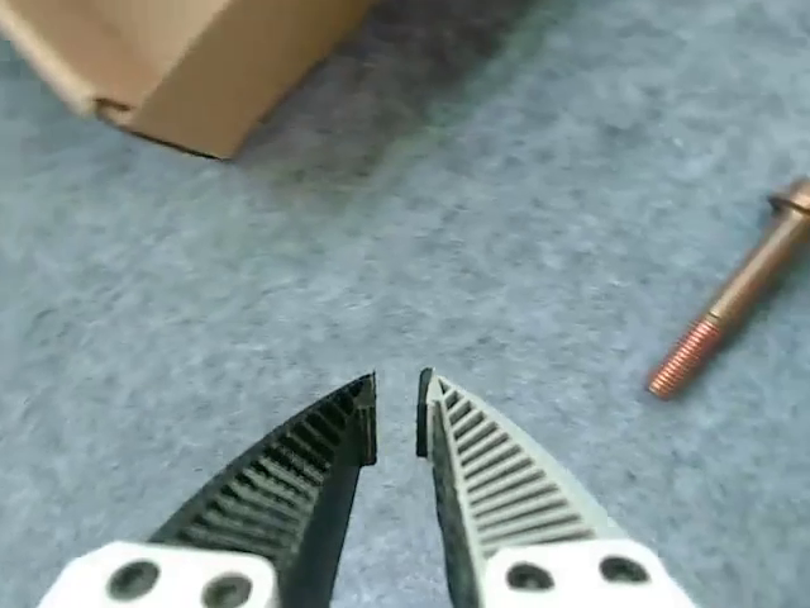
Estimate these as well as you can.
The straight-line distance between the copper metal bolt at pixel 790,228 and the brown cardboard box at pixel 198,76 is 16.5 cm.
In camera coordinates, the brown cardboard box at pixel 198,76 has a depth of 15.0 cm.
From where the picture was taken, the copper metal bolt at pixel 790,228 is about 15.7 cm away.
